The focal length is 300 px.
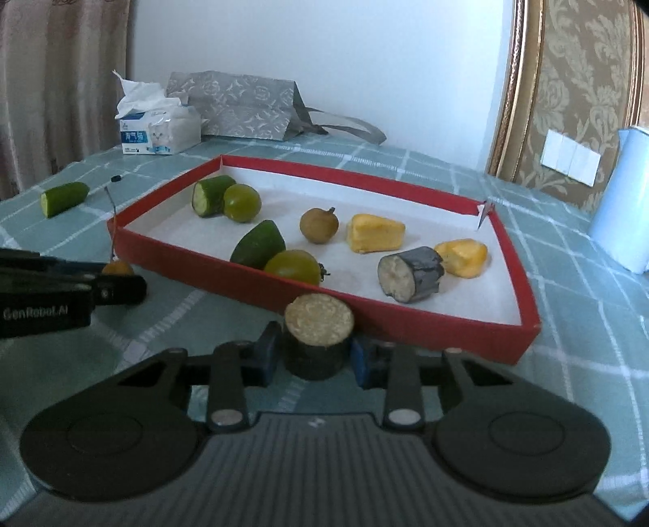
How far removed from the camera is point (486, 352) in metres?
0.152

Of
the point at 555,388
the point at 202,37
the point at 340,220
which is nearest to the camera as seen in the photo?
the point at 555,388

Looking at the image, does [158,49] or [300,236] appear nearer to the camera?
[300,236]

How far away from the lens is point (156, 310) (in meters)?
0.176

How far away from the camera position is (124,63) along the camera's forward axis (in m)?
0.805

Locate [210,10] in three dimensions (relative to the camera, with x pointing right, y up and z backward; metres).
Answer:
(-0.328, 0.779, -0.670)

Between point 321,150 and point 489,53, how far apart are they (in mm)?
524

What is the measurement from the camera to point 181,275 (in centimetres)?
19.3

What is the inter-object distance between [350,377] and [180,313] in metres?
0.111

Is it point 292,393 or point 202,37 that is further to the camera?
point 202,37

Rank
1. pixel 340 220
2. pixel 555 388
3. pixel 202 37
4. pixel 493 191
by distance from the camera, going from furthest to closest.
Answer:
pixel 202 37 → pixel 493 191 → pixel 340 220 → pixel 555 388

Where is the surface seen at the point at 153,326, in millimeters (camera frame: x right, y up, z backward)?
(-99, -42, -164)

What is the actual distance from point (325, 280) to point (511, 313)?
142 millimetres

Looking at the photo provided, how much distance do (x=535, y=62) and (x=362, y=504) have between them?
30.54 inches

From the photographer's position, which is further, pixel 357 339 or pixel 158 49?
pixel 158 49

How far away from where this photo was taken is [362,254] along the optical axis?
0.247 m

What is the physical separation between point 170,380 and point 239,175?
1.018 ft

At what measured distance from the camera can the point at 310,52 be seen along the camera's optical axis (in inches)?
26.65

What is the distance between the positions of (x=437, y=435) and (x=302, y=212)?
0.263m

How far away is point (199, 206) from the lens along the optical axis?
0.883 feet

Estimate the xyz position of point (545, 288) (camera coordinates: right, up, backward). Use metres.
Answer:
(0.225, -0.030, -0.232)

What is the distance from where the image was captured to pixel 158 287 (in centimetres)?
19.3

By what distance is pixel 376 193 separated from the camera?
0.313m
